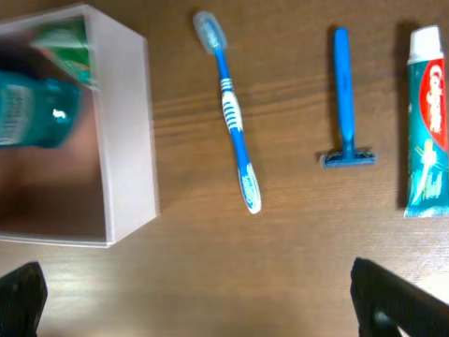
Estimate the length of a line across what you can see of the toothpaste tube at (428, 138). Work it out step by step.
Actual size ~ 14.8 cm
Opposite edges: (428, 27), (428, 216)
Apparent size = 216 - 27 = 189 px
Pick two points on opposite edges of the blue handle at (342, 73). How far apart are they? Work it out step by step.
Actual size ~ 10.4 cm
Opposite edges: (340, 28), (348, 154)
Apparent size = sqrt((348 - 340)**2 + (154 - 28)**2) = 126 px
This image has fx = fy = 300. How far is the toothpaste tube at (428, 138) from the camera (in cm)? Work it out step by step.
Depth = focal length * actual size / apparent size = 300 * 14.8 / 189 = 23.5 cm
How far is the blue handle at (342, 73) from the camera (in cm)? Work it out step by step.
Depth = focal length * actual size / apparent size = 300 * 10.4 / 126 = 24.8 cm
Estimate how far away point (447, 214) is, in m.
0.25
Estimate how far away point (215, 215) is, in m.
0.32
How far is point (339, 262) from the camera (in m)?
0.28
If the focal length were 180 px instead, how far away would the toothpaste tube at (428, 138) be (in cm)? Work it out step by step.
Depth = focal length * actual size / apparent size = 180 * 14.8 / 189 = 14.1 cm
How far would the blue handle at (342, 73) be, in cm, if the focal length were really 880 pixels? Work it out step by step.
Depth = focal length * actual size / apparent size = 880 * 10.4 / 126 = 72.6 cm
